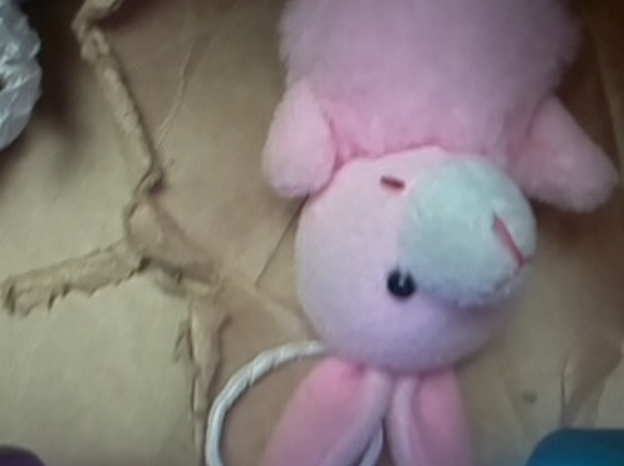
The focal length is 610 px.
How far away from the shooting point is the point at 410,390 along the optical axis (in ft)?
0.314

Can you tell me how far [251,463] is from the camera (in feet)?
0.312

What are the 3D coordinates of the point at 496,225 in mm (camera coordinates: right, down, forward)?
(25, -1, 83)

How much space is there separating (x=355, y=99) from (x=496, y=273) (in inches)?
1.32

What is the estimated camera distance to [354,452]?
9.2 centimetres

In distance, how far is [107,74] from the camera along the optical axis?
10.1cm

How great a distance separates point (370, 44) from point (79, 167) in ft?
0.175

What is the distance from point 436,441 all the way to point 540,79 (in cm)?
5.9

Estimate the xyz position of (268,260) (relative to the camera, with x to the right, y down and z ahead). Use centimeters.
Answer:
(-0.7, 0.5, 10.4)

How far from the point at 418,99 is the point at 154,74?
46 millimetres

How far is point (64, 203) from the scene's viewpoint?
0.337 ft

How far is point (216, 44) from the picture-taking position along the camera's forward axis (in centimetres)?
11.0

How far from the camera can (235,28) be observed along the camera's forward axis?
11.2cm

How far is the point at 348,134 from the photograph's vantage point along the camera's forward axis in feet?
0.310

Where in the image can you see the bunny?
[425, 194]
